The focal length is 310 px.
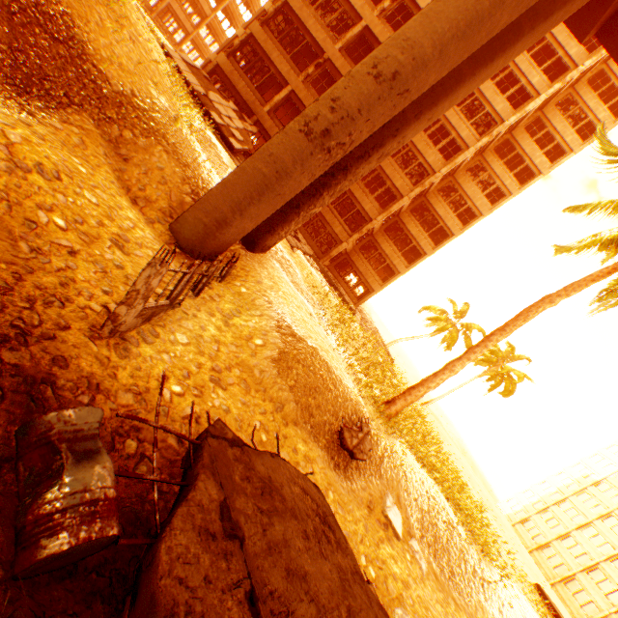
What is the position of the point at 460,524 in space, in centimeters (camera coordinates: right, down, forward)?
(548, 783, 1121)

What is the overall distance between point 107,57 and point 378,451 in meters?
13.0

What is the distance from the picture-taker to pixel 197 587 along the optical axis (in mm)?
2223

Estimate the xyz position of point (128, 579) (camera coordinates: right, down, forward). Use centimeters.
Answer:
(-147, 221, 252)

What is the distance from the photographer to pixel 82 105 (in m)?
7.44

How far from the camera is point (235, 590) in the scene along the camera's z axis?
249cm

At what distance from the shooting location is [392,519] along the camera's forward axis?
8.08m

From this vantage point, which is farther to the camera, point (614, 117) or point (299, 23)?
point (614, 117)

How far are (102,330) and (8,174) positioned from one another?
2.84 m

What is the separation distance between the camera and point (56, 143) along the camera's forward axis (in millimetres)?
6281

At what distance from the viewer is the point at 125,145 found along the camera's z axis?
834 centimetres

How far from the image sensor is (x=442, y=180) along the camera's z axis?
94.5ft

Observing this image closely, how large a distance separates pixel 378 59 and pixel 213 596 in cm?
963

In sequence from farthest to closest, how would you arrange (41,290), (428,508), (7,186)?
(428,508), (7,186), (41,290)

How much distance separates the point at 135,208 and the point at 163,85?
5673mm

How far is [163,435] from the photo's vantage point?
4000 mm

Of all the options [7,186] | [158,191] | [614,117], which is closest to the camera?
[7,186]

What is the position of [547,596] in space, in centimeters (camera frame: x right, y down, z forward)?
(1371, 1655, 1780)

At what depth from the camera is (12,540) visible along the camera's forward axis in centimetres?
216

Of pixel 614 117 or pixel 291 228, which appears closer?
pixel 291 228

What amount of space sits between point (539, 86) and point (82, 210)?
31162 mm

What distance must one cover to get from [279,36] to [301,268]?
1935cm

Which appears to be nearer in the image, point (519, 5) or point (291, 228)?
point (519, 5)
